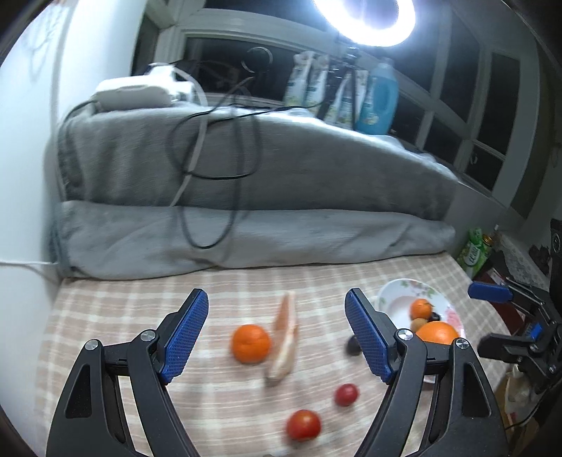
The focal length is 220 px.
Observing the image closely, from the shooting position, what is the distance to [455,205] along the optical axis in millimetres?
464

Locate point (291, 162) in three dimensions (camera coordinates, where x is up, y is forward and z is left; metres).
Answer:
(0.097, 0.287, -0.020)

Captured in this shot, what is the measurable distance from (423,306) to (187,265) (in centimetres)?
34.1

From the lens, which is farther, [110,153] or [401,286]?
[401,286]

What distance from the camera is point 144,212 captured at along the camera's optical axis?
0.821 feet

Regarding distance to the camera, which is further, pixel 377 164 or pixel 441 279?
pixel 441 279

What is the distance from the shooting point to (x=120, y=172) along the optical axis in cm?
22.2

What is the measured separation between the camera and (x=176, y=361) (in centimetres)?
6.8

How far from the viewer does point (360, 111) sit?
62.2cm

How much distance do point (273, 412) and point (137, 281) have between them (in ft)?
0.737

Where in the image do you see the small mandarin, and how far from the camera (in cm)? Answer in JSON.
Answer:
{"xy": [251, 343], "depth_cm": 18.6}

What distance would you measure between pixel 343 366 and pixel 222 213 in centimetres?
24.5

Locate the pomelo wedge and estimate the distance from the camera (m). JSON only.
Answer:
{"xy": [284, 339], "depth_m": 0.191}

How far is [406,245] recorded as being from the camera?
1.307 ft

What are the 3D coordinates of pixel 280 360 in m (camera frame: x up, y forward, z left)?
(-0.109, 0.164, -0.003)

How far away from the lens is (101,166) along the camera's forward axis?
20.6 centimetres

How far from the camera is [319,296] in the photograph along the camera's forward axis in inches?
11.31

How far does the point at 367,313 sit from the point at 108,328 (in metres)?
0.259

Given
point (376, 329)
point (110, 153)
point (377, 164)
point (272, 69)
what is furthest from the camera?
point (272, 69)
